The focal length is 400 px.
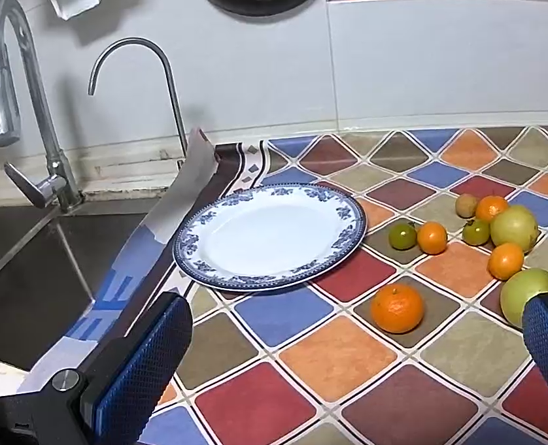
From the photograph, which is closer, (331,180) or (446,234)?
(446,234)

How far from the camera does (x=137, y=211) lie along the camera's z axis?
2.074 ft

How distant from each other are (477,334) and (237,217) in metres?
0.32

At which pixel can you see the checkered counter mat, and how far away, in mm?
[375,384], 269 mm

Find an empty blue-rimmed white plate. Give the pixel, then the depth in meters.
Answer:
[270, 237], 0.463 meters

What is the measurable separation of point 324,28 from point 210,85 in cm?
20.7

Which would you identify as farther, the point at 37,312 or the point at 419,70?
the point at 419,70

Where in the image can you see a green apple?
[525, 293]

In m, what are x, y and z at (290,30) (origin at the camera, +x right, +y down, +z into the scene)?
(0.015, -0.287, 0.556)

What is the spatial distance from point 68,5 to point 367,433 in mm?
705

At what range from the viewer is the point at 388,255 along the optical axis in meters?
0.40

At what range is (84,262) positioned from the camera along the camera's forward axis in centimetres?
53.3

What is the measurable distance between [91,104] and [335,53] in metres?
0.46

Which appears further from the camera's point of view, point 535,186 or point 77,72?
point 77,72

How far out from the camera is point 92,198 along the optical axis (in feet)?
2.30

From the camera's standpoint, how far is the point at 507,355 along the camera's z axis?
256 mm

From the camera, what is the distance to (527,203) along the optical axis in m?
0.42

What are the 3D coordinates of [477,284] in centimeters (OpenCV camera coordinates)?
(18.3, 6.1, 33.1)

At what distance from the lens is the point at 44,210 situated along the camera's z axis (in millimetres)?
704

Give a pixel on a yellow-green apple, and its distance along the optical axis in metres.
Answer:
(514,227), 0.331 metres

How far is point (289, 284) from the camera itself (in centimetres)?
36.5
